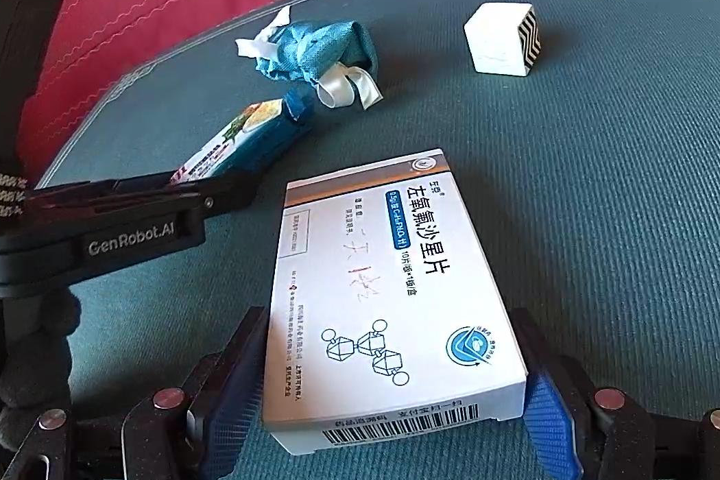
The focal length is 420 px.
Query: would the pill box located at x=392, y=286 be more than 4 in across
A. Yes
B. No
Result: B. No
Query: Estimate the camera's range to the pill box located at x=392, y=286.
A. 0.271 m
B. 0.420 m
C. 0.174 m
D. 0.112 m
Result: D. 0.112 m
